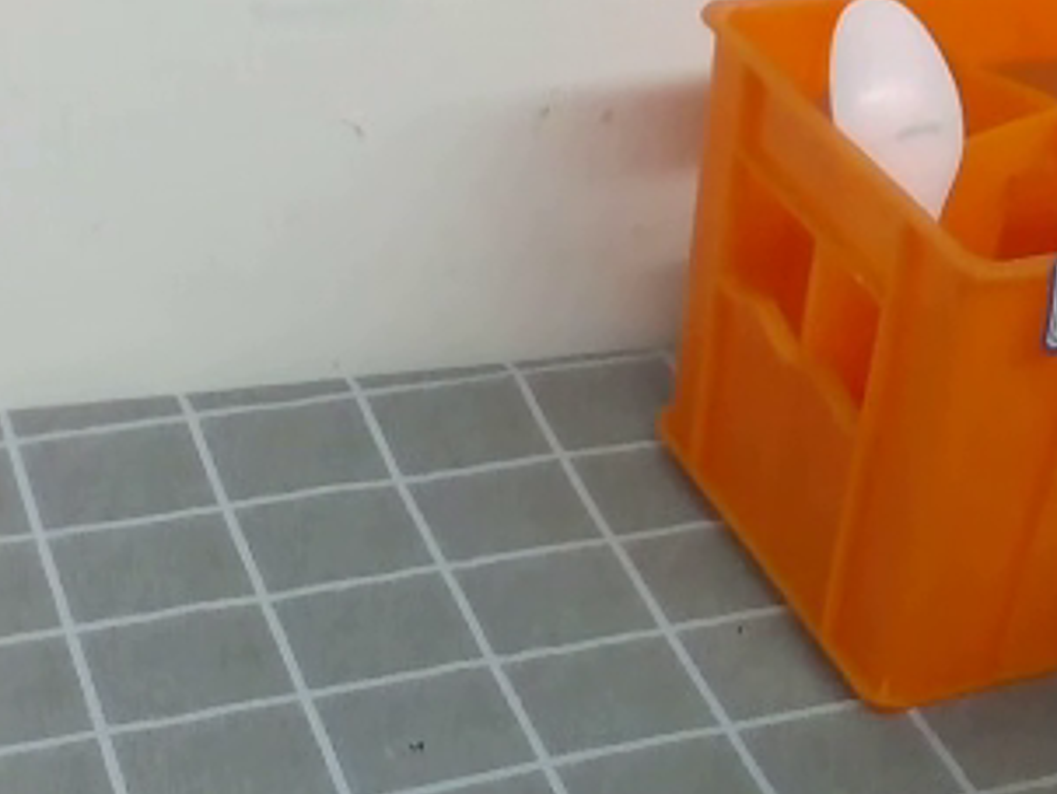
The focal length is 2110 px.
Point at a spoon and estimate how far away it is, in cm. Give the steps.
Position in the image: (901, 110)
Endpoints: (836, 32), (962, 158)
Apparent size = √((962 − 836)² + (158 − 32)²) = 178 px
Real size ≈ 4.6 cm
Distance from the camera = focal length × real size / apparent size = 2110 × 4.6 / 178 = 54.5 cm
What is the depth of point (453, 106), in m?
0.583
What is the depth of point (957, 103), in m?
0.521
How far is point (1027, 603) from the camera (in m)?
0.525
